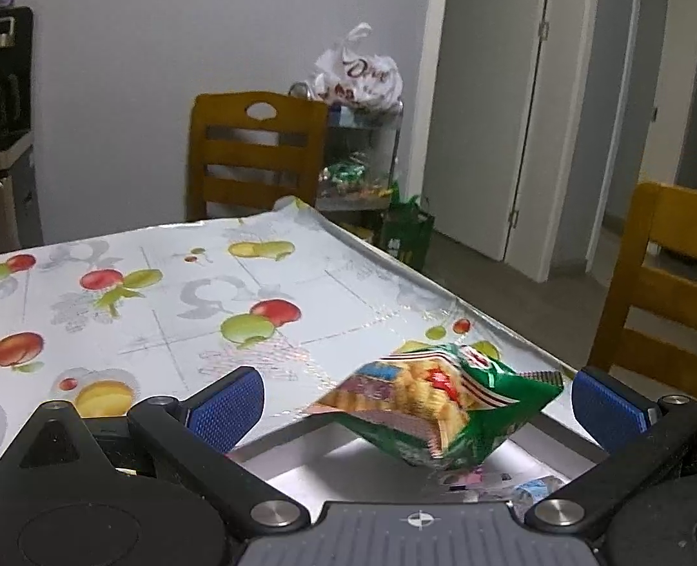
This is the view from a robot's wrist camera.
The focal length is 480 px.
> Between the point at (409, 4) and the point at (645, 20), what's closest to the camera?
the point at (409, 4)
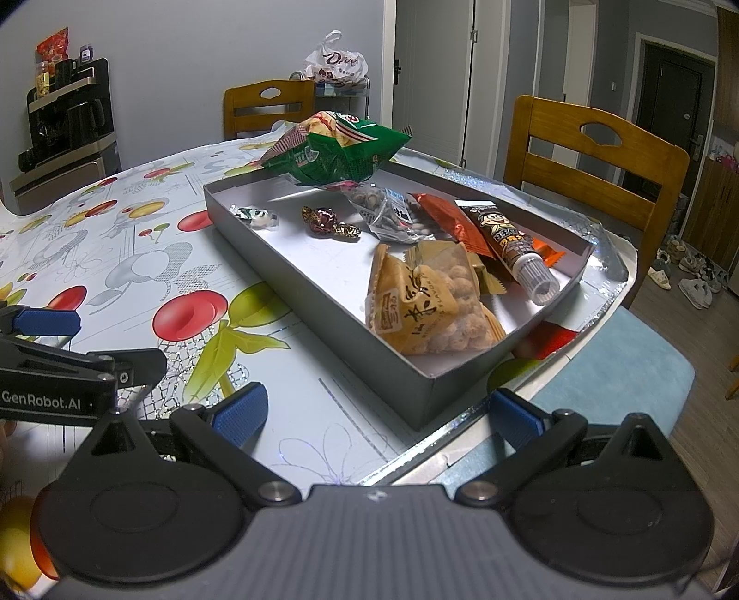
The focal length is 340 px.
> Between the point at (444, 339) and the point at (488, 127), what's closest to the camera?
the point at (444, 339)
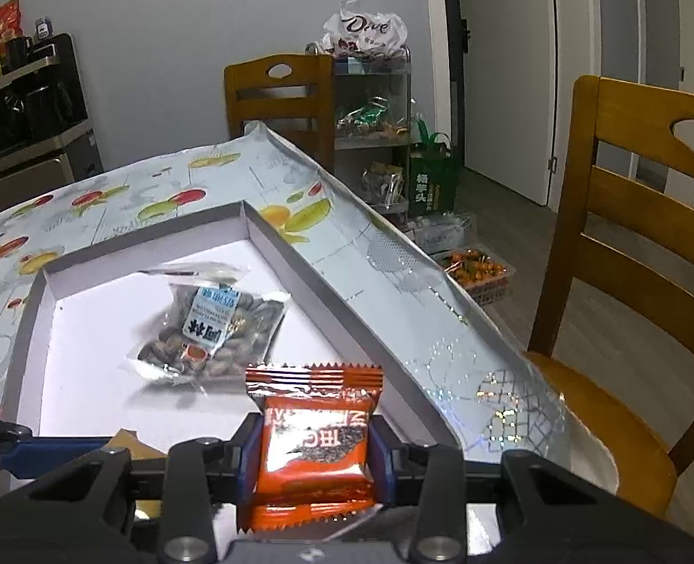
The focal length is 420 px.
> Between the point at (396, 82) and the point at (88, 309), what's closest to the camera?
the point at (88, 309)
